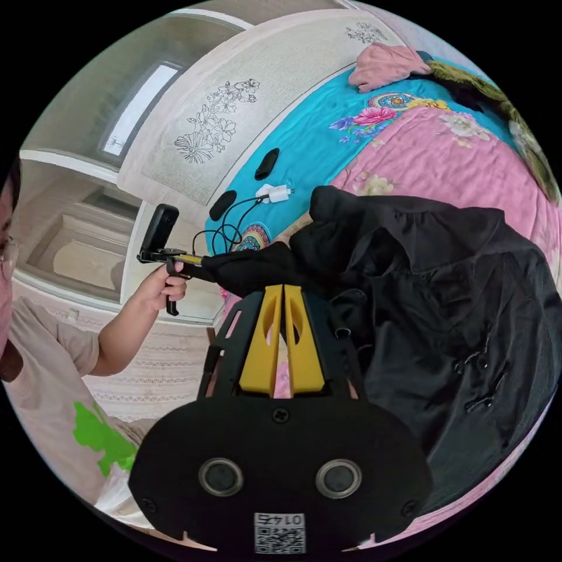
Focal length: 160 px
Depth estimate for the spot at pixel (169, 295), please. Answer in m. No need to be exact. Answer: 0.26 m
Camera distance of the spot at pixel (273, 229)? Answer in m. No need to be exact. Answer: 0.42 m
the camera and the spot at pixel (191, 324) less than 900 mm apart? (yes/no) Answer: no
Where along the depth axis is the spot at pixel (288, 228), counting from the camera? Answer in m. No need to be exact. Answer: 0.38 m
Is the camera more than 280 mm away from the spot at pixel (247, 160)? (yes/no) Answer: yes
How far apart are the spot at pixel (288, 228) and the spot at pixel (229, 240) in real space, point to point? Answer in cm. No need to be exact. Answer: 27 cm
